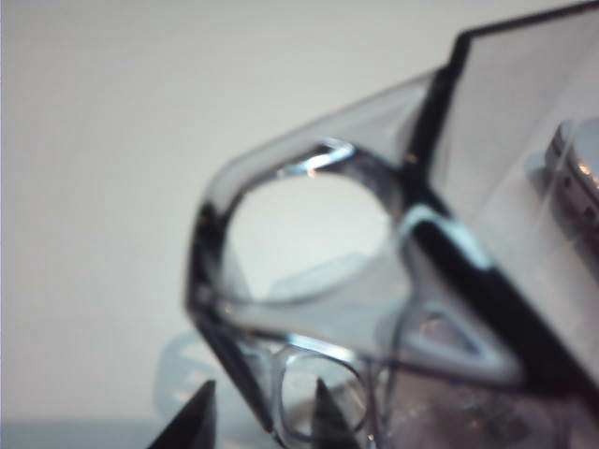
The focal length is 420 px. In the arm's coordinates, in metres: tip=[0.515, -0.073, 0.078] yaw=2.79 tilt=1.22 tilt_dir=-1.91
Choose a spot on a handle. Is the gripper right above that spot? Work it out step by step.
Handle: at (211, 282)
Going straight down, the gripper lands at: (276, 441)
Offset right in the picture ≈ -0.027 m
Offset up in the picture ≈ 0.052 m
Picture right, in the arm's axes = (cos(yaw), sin(yaw)) = (cos(2.79), sin(2.79)) = (-0.939, 0.344)
Picture up, in the arm's axes = (-sin(yaw), cos(yaw)) = (-0.344, -0.939)
Move = offset right * picture right + offset up * picture up = -0.027 * (-0.939, 0.344) + 0.052 * (-0.344, -0.939) = (0.007, -0.058) m
New position = tip + move = (0.515, -0.073) + (0.007, -0.058) = (0.522, -0.131) m
Length of the move = sqrt(0.007^2 + (-0.058)^2) = 0.058 m
Lined up (within 0.02 m)? 0.058 >= 0.02, so no
